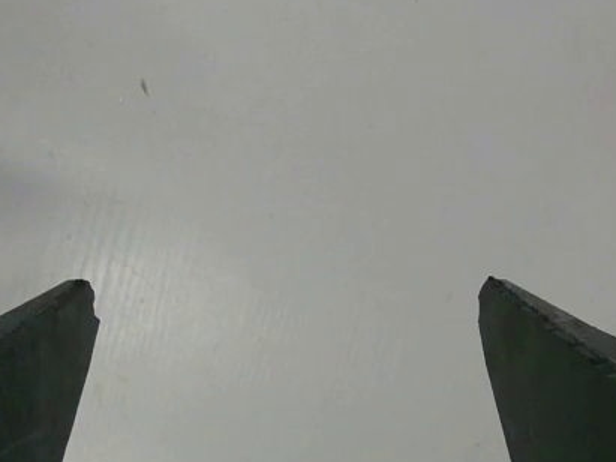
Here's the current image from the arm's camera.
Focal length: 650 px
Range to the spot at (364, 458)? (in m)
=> 0.370 meters
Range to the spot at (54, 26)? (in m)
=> 0.259 meters
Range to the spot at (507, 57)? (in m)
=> 0.417 meters
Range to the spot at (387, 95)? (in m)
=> 0.362 meters
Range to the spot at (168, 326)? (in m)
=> 0.297 meters
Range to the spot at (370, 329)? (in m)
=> 0.366 meters
